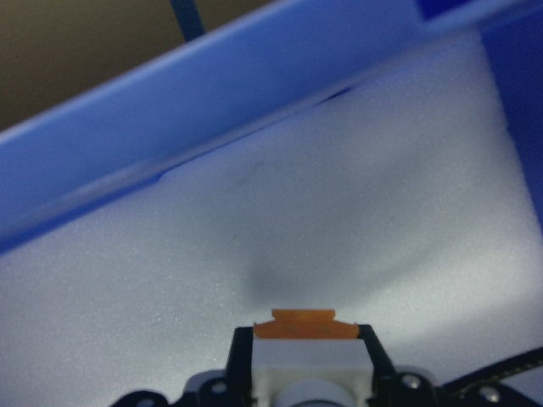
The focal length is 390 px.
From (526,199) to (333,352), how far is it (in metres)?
0.14

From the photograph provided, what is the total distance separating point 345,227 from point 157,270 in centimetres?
9.9

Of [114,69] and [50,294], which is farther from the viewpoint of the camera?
[50,294]

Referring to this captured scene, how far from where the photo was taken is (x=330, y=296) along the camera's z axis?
20.6 cm

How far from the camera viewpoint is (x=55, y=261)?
20.0cm

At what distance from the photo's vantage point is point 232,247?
0.20m

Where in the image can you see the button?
[305, 326]

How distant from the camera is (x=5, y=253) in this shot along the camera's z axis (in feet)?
0.65

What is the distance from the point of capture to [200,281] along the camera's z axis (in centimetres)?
20.4

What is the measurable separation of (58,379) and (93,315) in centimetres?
4.5

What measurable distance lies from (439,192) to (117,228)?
0.16m

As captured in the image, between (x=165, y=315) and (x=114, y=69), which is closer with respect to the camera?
(x=114, y=69)

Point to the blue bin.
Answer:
(212, 111)

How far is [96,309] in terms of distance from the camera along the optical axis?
0.677 ft

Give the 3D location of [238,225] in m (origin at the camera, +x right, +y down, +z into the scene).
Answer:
(-0.018, 0.011, 0.198)

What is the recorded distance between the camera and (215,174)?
7.55 inches

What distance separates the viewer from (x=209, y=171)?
0.628 feet

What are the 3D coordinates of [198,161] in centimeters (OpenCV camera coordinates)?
(-3.7, -2.0, 19.0)
